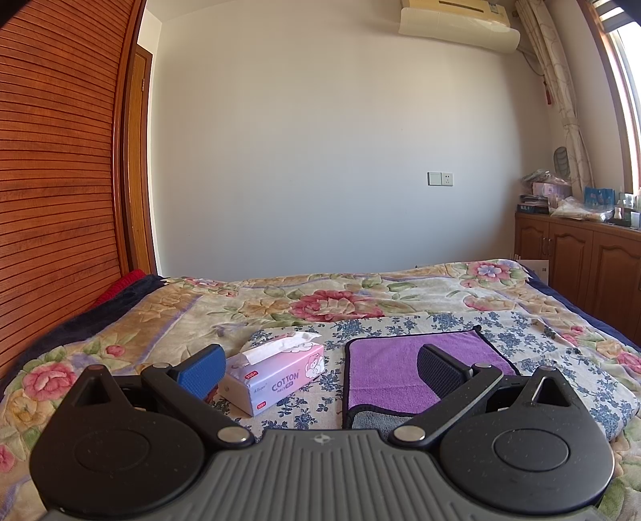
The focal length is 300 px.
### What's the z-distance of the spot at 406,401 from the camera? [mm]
The depth is 379 millimetres.

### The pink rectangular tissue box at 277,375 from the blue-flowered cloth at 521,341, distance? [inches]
Around 19.1 inches, point to point.

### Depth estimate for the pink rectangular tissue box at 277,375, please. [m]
Around 0.390 metres.

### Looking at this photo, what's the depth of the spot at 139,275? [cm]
89.7 centimetres, roughly.

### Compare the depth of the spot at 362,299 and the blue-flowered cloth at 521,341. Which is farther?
That's the spot at 362,299.

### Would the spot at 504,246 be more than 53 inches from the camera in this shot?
yes

